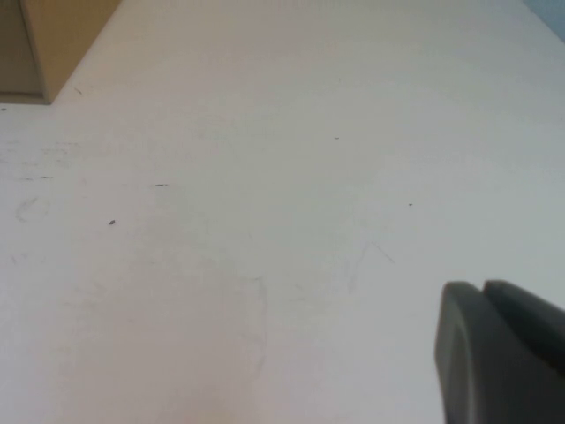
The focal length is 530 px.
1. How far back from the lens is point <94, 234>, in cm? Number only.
32.7
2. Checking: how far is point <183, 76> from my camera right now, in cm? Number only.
49.1
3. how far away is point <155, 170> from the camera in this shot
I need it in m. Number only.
0.379
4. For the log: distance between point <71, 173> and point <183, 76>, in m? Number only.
0.164
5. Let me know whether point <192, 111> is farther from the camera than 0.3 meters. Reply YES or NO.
YES.
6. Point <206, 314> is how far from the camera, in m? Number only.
0.283
